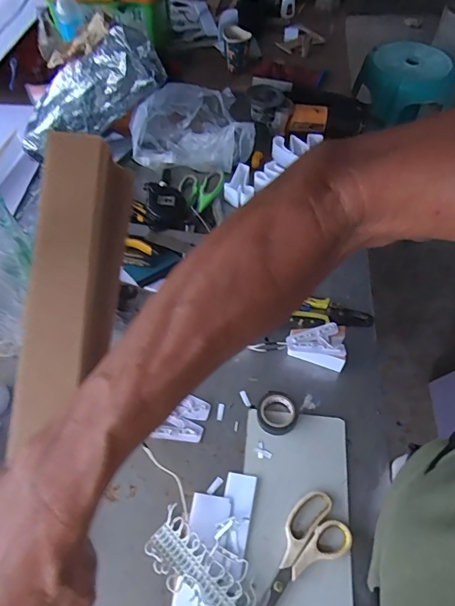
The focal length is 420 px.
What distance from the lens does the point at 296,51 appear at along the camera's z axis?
117.9 cm

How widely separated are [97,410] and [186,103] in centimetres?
84.5

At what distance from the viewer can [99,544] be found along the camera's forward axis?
537 mm

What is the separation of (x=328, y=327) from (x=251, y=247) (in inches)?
17.93

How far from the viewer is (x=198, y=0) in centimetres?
133.3

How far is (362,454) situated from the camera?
0.593 meters

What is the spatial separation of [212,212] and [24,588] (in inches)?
28.97

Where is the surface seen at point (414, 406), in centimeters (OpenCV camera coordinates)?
(61.8, 34.0, 139.8)

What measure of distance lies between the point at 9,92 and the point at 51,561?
116.7 cm

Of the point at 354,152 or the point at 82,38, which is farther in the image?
the point at 82,38

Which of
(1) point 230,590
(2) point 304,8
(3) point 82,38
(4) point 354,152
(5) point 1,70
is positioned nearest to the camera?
(4) point 354,152

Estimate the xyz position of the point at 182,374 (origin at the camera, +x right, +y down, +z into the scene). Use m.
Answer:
(-0.025, 0.039, 0.230)

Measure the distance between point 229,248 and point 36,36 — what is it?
117.8cm

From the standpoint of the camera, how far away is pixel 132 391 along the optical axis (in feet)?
0.732

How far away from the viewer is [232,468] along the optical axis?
0.594m

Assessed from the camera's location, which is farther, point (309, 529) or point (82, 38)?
point (82, 38)

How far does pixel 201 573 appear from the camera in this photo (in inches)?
19.66

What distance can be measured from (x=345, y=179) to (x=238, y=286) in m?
0.083

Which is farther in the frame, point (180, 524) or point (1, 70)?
point (1, 70)

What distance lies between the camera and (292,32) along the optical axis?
1218 mm

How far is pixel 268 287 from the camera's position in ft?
0.774

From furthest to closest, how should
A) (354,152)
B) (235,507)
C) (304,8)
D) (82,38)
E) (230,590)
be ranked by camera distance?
1. (304,8)
2. (82,38)
3. (235,507)
4. (230,590)
5. (354,152)

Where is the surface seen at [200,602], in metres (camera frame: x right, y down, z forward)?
(-0.030, 0.340, 0.481)
